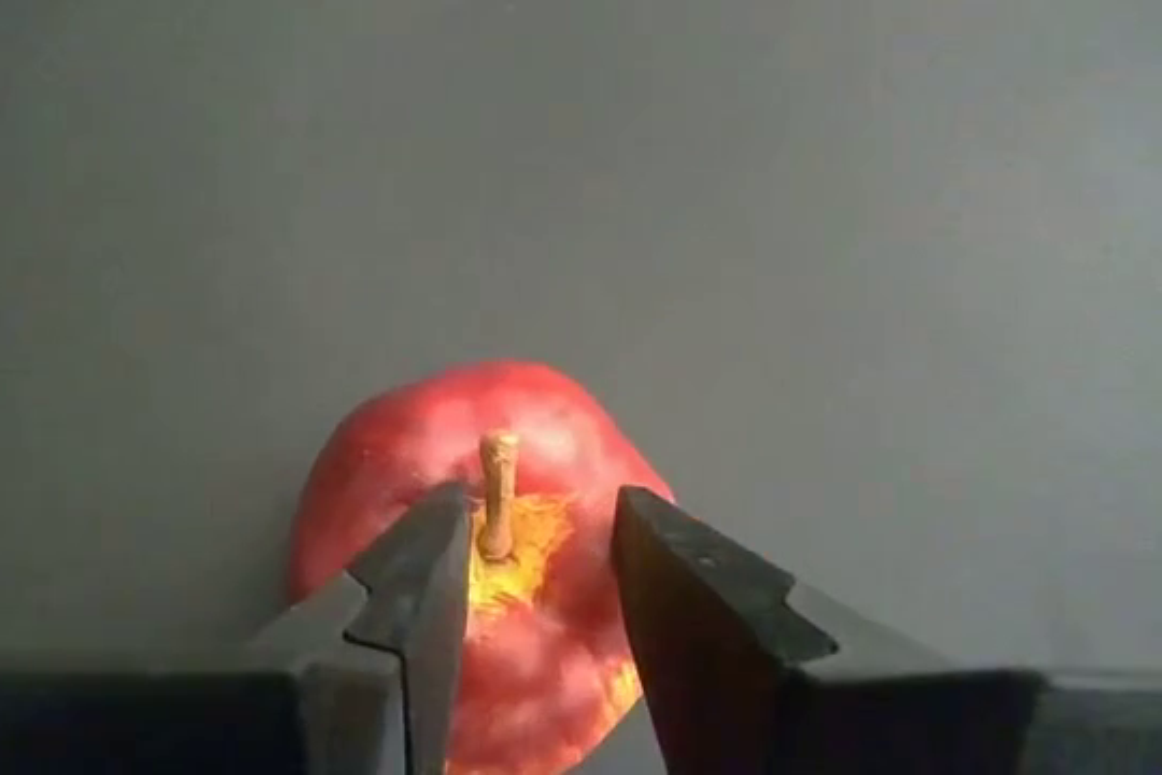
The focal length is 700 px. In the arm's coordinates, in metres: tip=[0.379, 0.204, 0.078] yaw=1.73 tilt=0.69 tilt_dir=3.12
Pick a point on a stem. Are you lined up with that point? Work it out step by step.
Stem: pixel (498, 494)
Going straight down, the gripper lands at: (552, 509)
Offset right in the picture ≈ -0.010 m
Offset up in the picture ≈ 0.002 m
Picture right, in the arm's axes = (cos(yaw), sin(yaw)) = (cos(1.73), sin(1.73)) = (-0.159, 0.987)
Picture up, in the arm's axes = (-sin(yaw), cos(yaw)) = (-0.987, -0.159)
Move = offset right * picture right + offset up * picture up = -0.010 * (-0.159, 0.987) + 0.002 * (-0.987, -0.159) = (0.000, -0.010) m
Goal = tip + move = (0.379, 0.204) + (0.000, -0.010) = (0.379, 0.194) m
Length of the move = sqrt(0.000^2 + (-0.010)^2) = 0.010 m
Lined up (within 0.02 m)? 0.010 < 0.02, so yes
